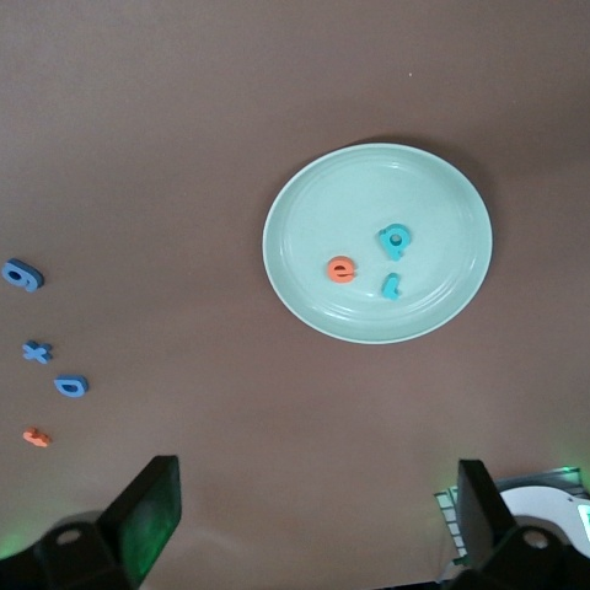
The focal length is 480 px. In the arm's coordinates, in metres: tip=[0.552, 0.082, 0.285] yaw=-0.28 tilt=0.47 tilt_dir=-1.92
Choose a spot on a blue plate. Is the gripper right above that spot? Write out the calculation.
Blue plate: at (371, 203)
Going straight down, the gripper lands at: (349, 182)
Offset right in the picture ≈ 0.020 m
Offset up in the picture ≈ -0.018 m
Picture right, in the arm's axes = (cos(yaw), sin(yaw)) = (cos(-0.28), sin(-0.28)) = (0.961, -0.276)
Picture up, in the arm's axes = (-sin(yaw), cos(yaw)) = (0.276, 0.961)
Move = offset right × picture right + offset up × picture up = 0.020 × (0.961, -0.276) + (-0.018) × (0.276, 0.961) = (0.014, -0.023) m
Target = tip + move = (0.552, 0.082) + (0.014, -0.023) = (0.566, 0.059) m
Length of the move = √(0.014² + (-0.023)²) = 0.027 m
Lined up (within 0.02 m)? 0.027 ≥ 0.02, so no
